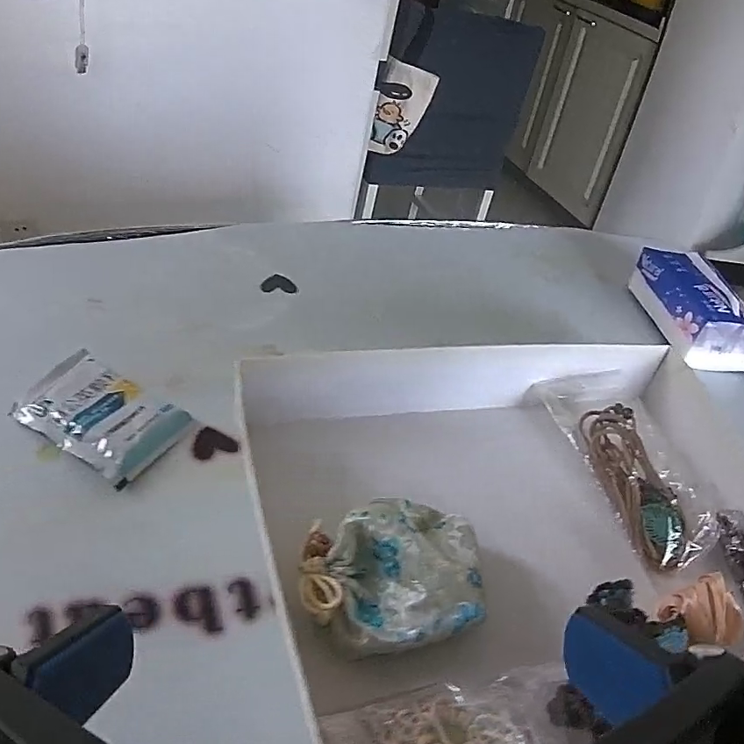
Query: Measure the width of the blue-patterned fabric pouch @ (396,581) from the image. Roughly is fine.
Result: Looks like 0.08 m.
